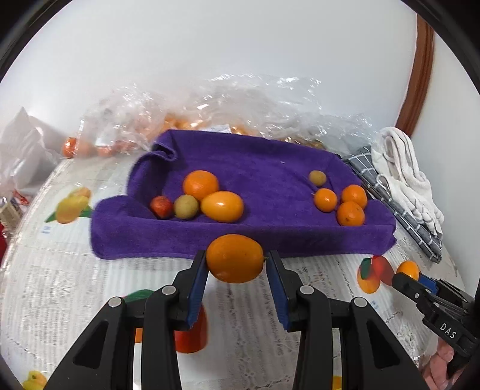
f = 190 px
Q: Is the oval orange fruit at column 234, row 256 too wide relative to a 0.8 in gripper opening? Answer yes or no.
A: Yes.
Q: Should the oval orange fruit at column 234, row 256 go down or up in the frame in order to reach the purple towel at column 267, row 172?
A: Up.
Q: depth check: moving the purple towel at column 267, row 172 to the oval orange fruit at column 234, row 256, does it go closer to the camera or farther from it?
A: Closer.
